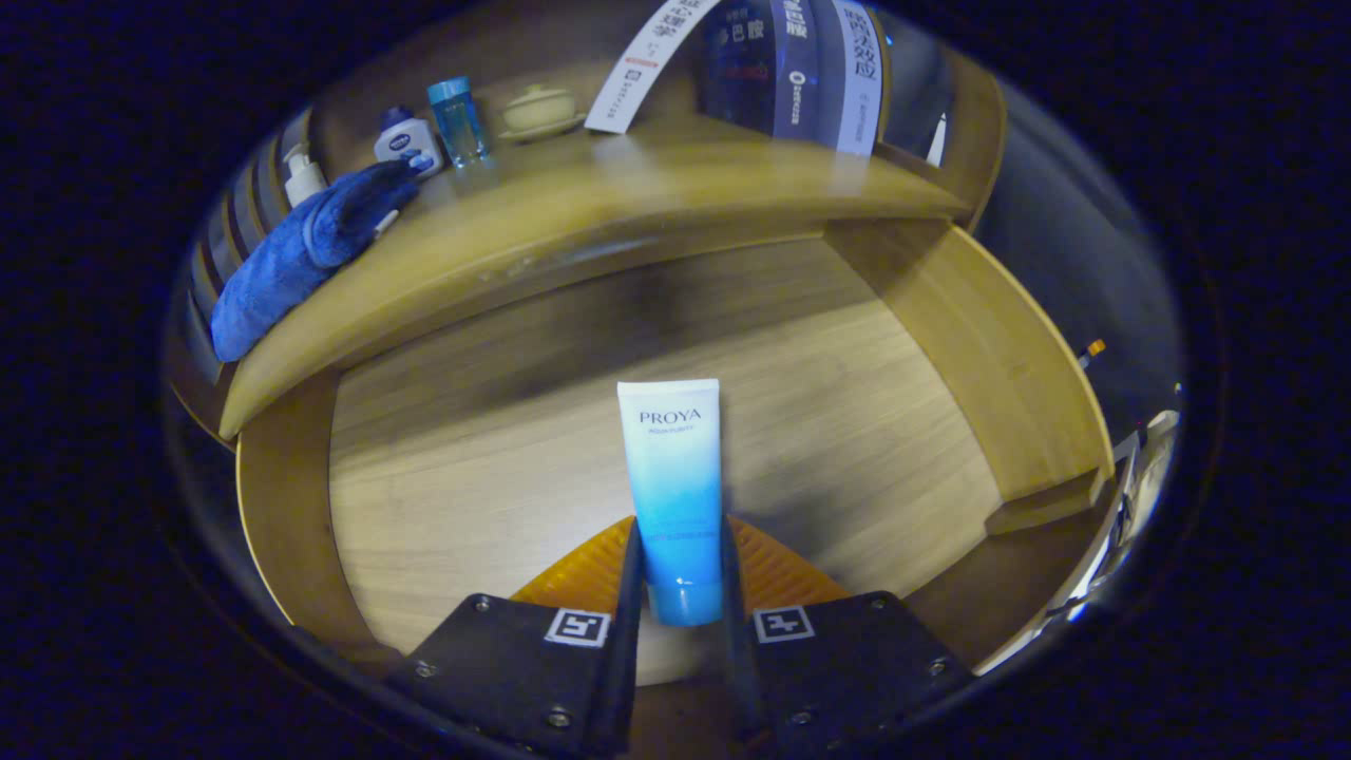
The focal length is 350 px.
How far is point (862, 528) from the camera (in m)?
0.15
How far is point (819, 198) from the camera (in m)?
0.12
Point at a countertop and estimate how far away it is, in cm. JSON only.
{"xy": [591, 211], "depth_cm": 11.1}
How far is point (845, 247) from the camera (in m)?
0.25
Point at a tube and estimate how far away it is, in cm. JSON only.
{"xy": [673, 475], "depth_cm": 12.2}
